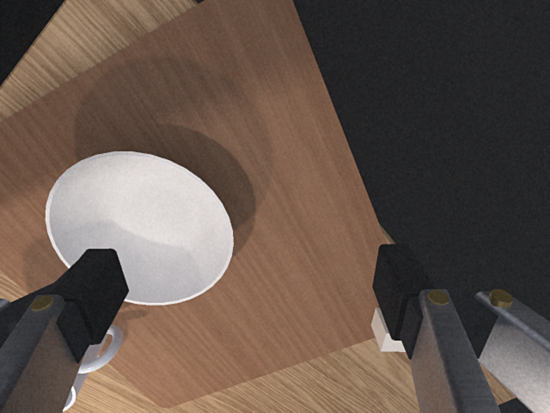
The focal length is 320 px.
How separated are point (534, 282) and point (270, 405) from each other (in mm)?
1621

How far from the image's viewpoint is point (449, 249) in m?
1.418

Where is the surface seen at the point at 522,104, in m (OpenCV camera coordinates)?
(0.866, -0.356, 1.131)

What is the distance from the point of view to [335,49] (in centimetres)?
102.9

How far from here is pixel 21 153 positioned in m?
0.284

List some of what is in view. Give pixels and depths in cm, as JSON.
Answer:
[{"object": "bowl", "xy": [143, 224], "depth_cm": 31.7}]

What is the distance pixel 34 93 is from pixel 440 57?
1.144 metres

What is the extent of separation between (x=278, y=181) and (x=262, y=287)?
13.2 cm

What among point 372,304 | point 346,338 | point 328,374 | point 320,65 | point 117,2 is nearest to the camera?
point 117,2

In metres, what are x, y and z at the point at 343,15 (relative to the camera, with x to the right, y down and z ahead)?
(0.208, -0.579, 0.986)

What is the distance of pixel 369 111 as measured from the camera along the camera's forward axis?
1125mm

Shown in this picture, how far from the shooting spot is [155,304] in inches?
12.44

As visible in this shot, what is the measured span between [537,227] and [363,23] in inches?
44.63

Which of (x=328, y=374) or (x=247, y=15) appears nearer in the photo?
(x=247, y=15)

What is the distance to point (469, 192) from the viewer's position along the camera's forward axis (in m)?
1.288

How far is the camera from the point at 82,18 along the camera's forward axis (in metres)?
0.239

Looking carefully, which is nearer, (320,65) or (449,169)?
(320,65)

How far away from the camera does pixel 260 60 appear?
25.5 cm
